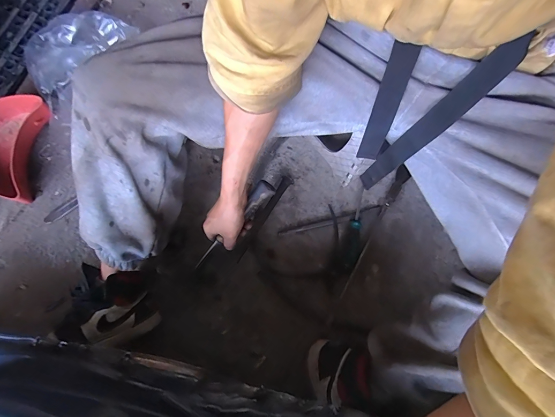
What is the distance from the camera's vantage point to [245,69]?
36.6 cm

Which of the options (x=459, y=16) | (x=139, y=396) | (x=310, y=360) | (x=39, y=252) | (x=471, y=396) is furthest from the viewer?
(x=39, y=252)

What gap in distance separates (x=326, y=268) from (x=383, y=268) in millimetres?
132

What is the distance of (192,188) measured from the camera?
2.439 feet

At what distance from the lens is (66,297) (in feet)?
2.178

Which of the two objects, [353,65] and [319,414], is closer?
[353,65]

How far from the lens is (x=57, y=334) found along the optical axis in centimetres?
50.6

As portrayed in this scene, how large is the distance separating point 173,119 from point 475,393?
435 mm

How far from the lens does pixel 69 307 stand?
65.9 centimetres

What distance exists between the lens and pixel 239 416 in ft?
1.431

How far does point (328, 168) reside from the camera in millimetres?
771

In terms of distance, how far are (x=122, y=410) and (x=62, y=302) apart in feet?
1.282

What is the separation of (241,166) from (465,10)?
313 millimetres

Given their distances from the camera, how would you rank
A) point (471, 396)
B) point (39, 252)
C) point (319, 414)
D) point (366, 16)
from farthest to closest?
point (39, 252) > point (319, 414) > point (366, 16) > point (471, 396)

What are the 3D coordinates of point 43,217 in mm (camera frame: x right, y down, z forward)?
(-566, 23, 713)

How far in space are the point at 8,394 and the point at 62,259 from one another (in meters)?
0.381

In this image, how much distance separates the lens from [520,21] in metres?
0.237

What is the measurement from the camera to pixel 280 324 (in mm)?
676

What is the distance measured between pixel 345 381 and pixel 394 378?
100 mm

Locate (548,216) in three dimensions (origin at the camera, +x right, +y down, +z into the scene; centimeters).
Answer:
(12.8, 0.4, 15.1)

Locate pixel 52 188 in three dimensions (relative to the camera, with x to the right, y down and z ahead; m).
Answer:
(-0.556, -0.049, 0.731)

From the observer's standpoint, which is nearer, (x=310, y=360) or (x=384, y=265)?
(x=310, y=360)
